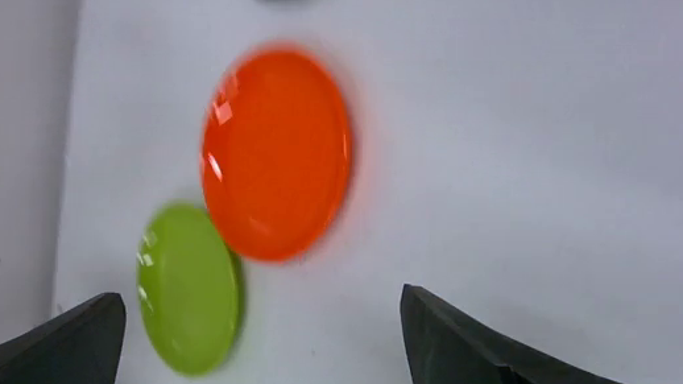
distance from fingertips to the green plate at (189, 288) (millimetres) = 313
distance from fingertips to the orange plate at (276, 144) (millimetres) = 235
